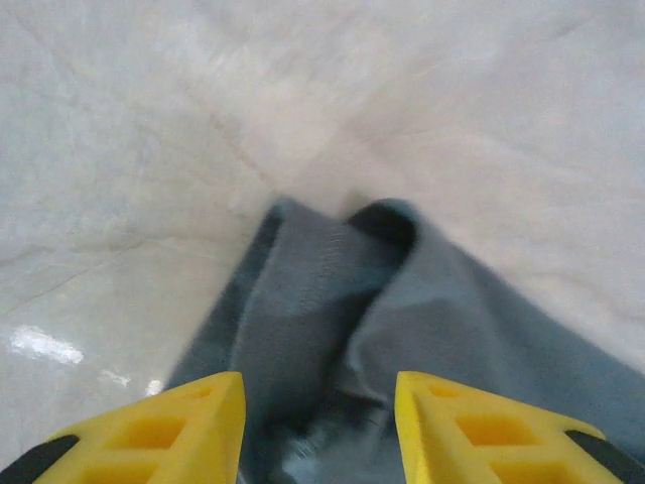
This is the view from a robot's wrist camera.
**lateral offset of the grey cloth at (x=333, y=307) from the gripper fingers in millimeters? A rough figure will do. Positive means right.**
2

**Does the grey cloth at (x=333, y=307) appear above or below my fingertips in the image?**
above

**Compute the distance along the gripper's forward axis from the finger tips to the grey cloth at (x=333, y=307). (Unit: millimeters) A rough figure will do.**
44

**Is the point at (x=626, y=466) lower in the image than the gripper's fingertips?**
yes

